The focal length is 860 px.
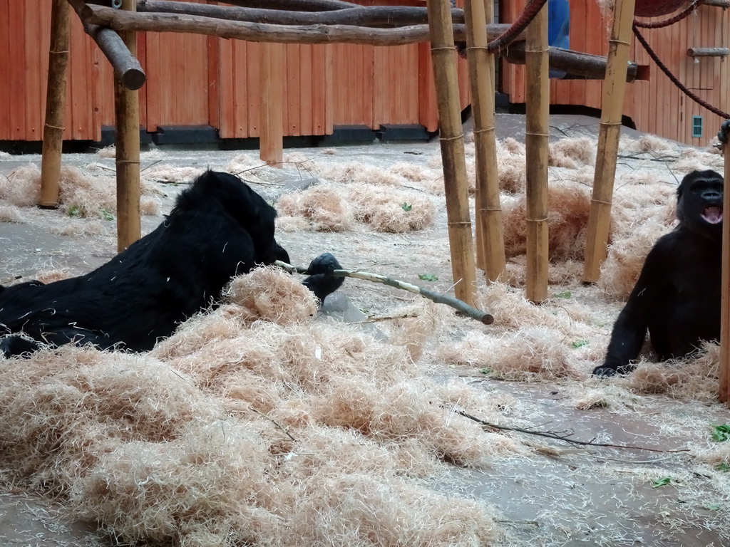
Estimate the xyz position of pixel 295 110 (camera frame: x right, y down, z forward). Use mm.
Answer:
(-1202, -2829, 14852)

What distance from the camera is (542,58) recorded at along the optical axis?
20.3 ft

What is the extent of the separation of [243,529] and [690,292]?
3.42 m

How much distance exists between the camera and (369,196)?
31.5ft

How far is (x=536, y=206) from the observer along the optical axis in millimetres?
6289

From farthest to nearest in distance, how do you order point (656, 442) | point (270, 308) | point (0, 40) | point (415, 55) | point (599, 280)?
point (415, 55) > point (0, 40) > point (599, 280) > point (270, 308) > point (656, 442)

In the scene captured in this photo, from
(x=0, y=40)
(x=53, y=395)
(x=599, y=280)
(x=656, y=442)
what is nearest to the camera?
(x=53, y=395)

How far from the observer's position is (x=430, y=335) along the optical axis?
15.6 ft

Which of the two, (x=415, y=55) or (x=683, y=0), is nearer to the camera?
(x=683, y=0)

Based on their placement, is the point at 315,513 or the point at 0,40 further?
the point at 0,40

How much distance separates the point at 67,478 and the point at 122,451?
257 millimetres

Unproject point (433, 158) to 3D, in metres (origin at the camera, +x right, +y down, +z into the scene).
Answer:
(1.08, -1.80, 13.42)

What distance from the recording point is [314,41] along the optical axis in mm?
6125

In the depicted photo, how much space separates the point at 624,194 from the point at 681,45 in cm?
828

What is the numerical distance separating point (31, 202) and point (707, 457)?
21.1 feet

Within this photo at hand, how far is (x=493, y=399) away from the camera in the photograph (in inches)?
164

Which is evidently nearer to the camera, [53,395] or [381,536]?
[381,536]

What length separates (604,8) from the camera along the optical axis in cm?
1037

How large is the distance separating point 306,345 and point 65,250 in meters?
3.46

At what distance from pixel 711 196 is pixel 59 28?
210 inches

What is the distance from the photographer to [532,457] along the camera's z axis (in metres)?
3.52

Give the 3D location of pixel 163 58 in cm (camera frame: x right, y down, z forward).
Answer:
(-319, -341, 1359)

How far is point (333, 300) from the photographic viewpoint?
19.0ft
